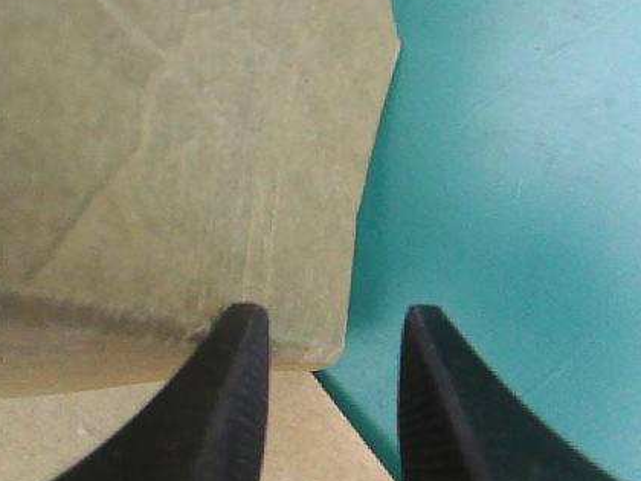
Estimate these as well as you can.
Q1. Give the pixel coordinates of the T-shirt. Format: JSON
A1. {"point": null}

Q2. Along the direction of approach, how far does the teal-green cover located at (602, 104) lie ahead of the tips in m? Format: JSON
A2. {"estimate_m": 0.116}

